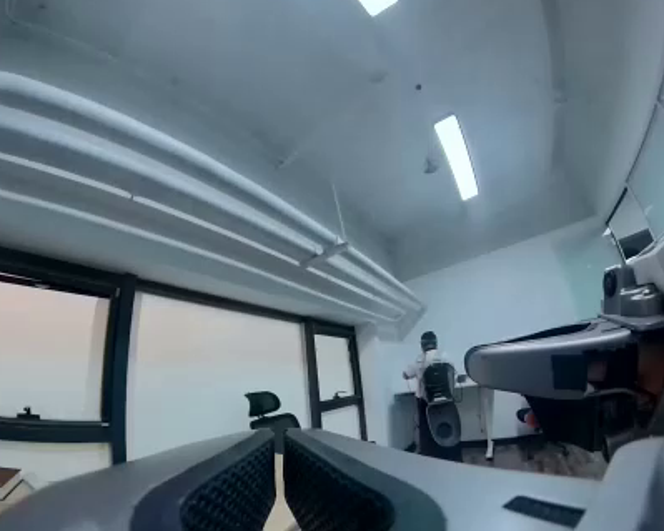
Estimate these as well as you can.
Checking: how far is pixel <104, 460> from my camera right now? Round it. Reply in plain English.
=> That's 0.65m.
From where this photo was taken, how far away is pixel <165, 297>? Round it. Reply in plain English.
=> The depth is 1.34m.
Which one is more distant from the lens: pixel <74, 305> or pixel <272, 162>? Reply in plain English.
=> Pixel <272, 162> is more distant.
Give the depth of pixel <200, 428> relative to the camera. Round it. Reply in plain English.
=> Pixel <200, 428> sits about 1.18m away.
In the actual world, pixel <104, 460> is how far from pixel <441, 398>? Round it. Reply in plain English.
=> They're about 2.55m apart.
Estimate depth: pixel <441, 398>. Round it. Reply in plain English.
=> Somewhere near 2.08m.
